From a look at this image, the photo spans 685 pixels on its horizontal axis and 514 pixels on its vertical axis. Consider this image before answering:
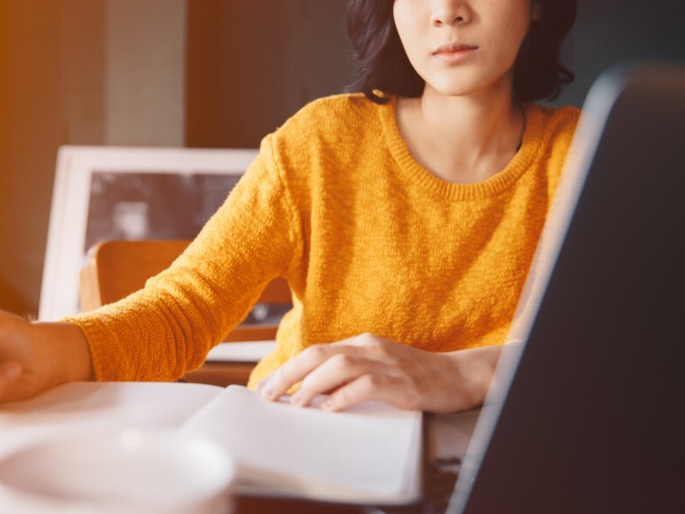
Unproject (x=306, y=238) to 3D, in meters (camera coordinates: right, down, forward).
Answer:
(-0.05, -0.03, 1.16)

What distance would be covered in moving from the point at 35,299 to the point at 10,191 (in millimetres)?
389

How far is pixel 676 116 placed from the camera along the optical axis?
327 mm

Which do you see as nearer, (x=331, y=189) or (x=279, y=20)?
(x=331, y=189)

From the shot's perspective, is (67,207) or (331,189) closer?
(331,189)

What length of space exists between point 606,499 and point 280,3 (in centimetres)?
263

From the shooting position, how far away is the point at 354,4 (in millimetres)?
1247

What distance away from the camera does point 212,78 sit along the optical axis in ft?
9.43

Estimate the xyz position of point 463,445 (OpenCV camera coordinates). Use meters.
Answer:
(0.09, 0.14, 0.61)

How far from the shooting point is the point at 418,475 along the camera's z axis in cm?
49

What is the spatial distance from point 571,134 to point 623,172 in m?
0.93

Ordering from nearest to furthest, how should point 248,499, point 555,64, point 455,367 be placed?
point 248,499 → point 455,367 → point 555,64

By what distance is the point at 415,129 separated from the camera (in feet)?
4.00

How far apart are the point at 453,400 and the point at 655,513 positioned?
315mm

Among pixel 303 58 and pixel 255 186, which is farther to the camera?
pixel 303 58

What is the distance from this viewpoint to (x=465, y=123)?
3.90 ft

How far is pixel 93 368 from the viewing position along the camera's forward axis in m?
0.73

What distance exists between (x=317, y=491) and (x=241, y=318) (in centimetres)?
62

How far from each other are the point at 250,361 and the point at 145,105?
3.12 feet

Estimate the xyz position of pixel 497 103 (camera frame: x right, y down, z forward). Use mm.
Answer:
(227, -225, 1213)

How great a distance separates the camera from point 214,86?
2.88 metres

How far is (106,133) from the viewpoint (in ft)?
8.85

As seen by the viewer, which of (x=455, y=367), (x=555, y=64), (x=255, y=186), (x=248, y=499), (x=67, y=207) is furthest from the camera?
(x=67, y=207)
